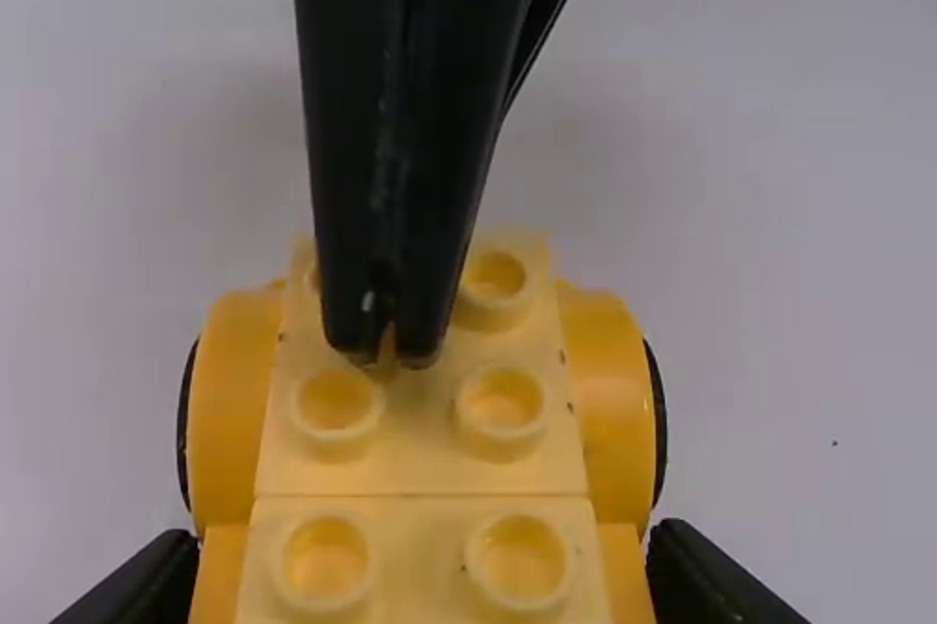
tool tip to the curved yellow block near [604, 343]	4 cm
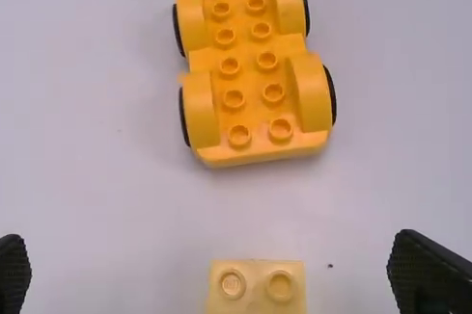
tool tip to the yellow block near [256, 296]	4 cm
